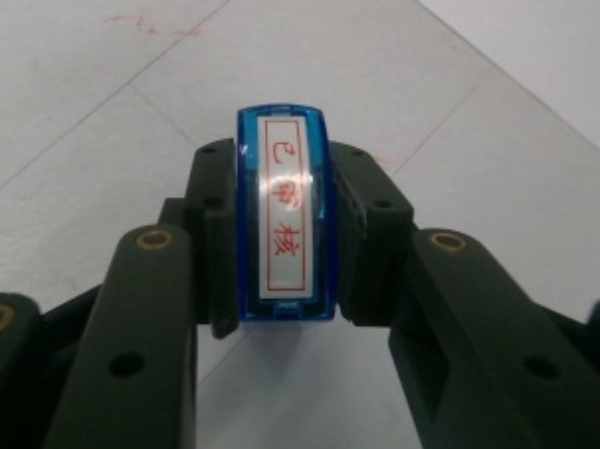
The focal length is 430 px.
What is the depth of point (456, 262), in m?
0.074
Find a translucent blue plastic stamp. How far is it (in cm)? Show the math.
Position in the image: (286, 208)
Edges: (286, 105), (286, 319)
Size in pixels = 319 - 105 = 214 px
True size ~ 5.3 cm
Depth = focal length * true size / size in pixels = 430 * 5.3 / 214 = 10.6 cm
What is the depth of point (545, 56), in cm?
16.2
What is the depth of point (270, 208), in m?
0.099
